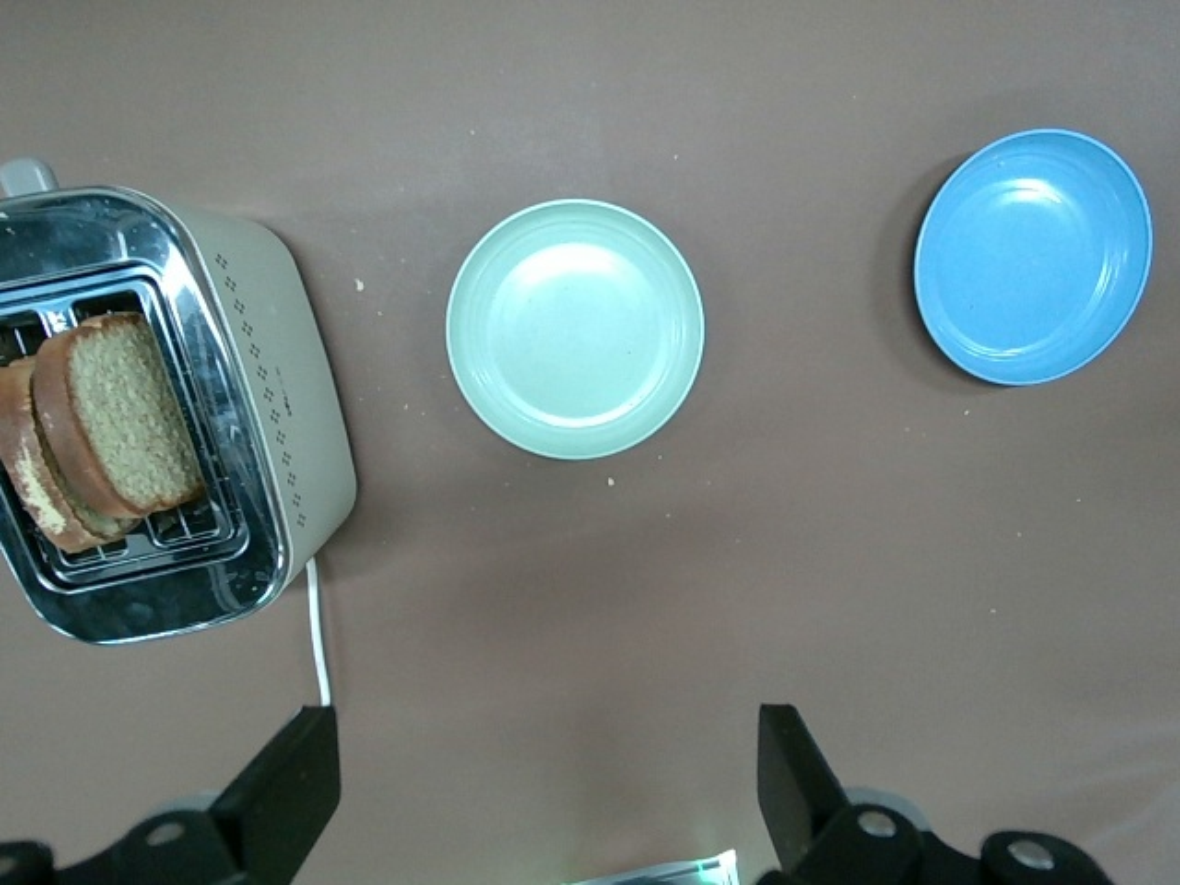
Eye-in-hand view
Which vertical edge of the frame is not the closest one to the blue plate at [1035, 240], left or right?
Left

Scanning sideways across the image, starting from which edge, left or right, would the toaster turn up sooner?
Left

If the camera had to face the blue plate at [1035, 240] squarely, which way would it rotate, right or left?
Right

